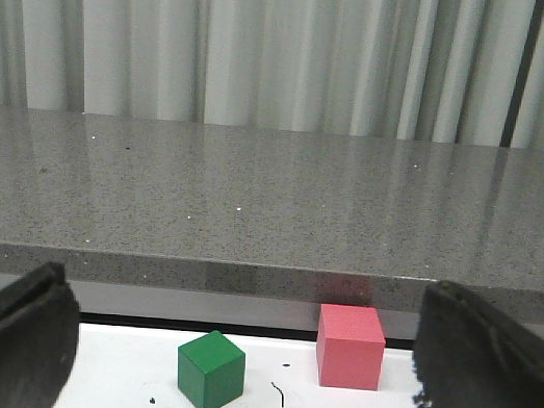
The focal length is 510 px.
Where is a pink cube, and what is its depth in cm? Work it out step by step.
Pixel: (351, 336)
Edges: (347, 386), (353, 306)
Size in the image = √((353 − 347)² + (386 − 306)²) = 80 px
Physical size ≈ 8.1 cm
Distance = focal length × physical size / size in the image = 510 × 8.1 / 80 = 51.6 cm
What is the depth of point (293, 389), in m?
0.52
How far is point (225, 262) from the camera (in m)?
0.57
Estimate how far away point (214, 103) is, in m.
1.19
